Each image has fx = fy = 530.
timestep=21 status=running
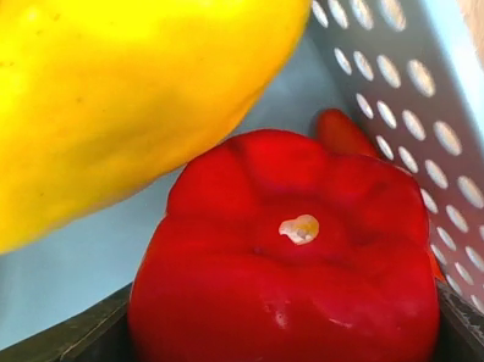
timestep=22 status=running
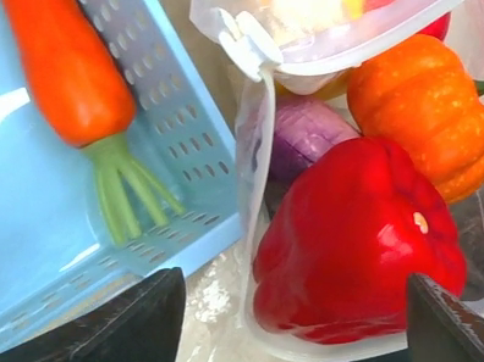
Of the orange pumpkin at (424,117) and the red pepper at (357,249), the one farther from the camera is the orange pumpkin.
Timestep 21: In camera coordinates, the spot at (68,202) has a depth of 13 cm.
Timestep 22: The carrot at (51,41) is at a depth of 26 cm.
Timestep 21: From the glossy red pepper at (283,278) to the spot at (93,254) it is 10 cm.
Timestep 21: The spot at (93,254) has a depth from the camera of 18 cm.
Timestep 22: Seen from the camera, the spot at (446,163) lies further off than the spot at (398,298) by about 4 cm.
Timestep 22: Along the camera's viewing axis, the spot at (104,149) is 27 cm out.
